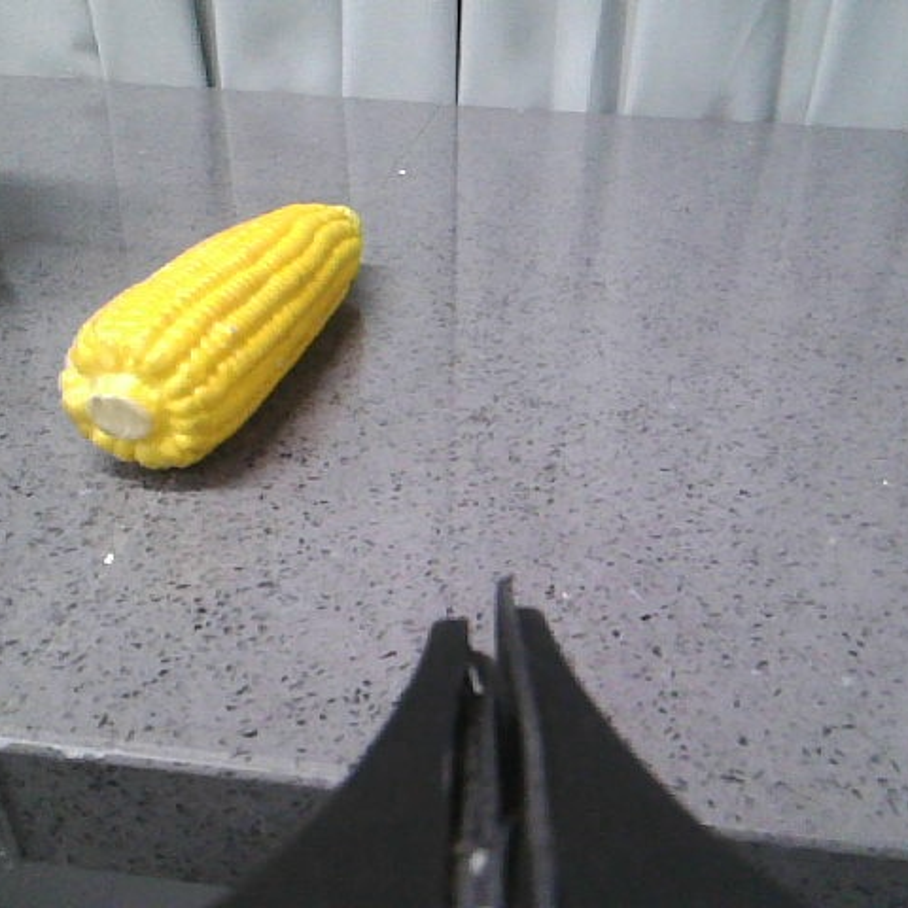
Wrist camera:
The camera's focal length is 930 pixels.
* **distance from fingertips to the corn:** 166 millimetres
